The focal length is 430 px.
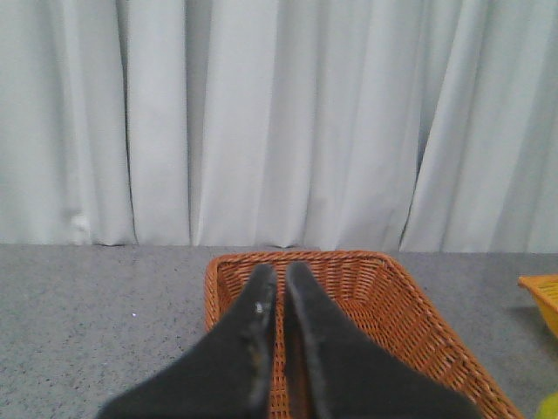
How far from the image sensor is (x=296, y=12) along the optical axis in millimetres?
572

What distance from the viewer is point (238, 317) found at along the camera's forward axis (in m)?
0.081

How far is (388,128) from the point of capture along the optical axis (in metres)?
0.622

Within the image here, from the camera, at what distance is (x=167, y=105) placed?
0.578 metres

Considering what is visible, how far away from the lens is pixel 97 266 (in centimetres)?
60.3

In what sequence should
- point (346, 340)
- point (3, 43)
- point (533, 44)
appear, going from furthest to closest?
point (533, 44), point (3, 43), point (346, 340)

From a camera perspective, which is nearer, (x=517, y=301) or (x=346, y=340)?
(x=346, y=340)

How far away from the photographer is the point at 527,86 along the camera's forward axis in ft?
2.136

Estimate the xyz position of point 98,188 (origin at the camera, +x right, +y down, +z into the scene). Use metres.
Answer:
(-0.257, -0.004, 0.612)

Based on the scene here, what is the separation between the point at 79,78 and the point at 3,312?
292 millimetres

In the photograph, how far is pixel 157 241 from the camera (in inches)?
26.31

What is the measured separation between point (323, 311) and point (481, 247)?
0.756 metres

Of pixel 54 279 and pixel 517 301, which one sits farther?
pixel 517 301

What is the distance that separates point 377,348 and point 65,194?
64.1cm

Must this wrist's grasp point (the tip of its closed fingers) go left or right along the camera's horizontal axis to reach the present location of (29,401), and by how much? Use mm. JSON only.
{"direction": "left", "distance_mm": 227}

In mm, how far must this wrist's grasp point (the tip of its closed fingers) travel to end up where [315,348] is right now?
48

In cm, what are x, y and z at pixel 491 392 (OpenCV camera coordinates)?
(17.7, 16.7, 36.2)

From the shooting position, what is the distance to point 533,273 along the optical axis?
2.293 feet

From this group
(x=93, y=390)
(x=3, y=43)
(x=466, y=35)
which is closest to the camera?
(x=93, y=390)

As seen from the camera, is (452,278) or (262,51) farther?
(452,278)

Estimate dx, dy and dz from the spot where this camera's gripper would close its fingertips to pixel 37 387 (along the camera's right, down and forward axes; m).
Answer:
(-0.228, 0.151, 0.292)

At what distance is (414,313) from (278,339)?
16.35 inches

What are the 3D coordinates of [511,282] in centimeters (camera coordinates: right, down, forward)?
(35.7, 13.9, 66.9)

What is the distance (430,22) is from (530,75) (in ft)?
0.593

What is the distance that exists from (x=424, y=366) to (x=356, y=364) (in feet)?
1.372

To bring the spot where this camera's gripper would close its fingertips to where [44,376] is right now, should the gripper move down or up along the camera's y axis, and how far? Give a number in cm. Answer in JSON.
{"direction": "down", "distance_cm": 14.6}

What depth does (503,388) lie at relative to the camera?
1.500 feet
